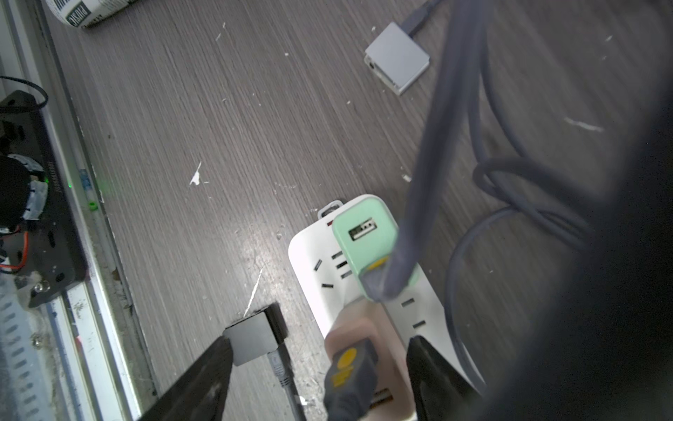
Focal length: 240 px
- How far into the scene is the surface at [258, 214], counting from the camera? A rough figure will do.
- 19 cm.
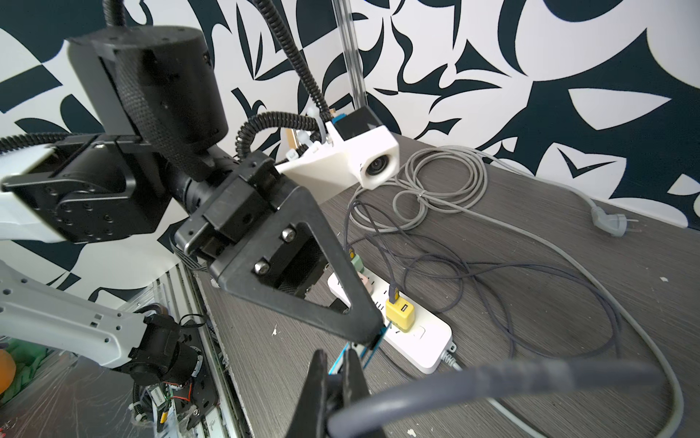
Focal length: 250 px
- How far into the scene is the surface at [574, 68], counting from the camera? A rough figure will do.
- 40 cm.
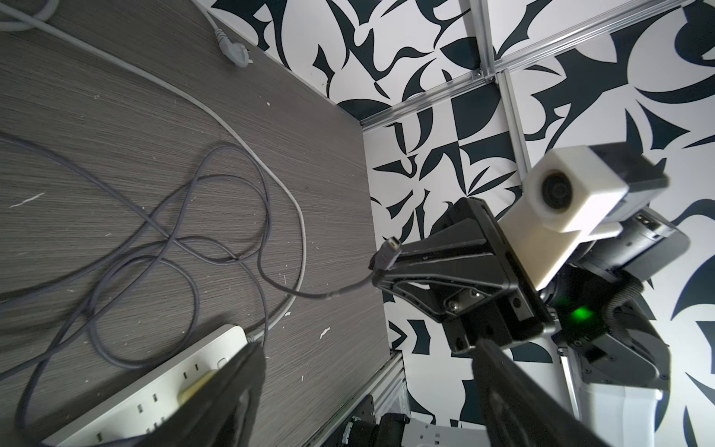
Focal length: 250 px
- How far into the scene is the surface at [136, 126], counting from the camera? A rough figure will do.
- 31 cm.
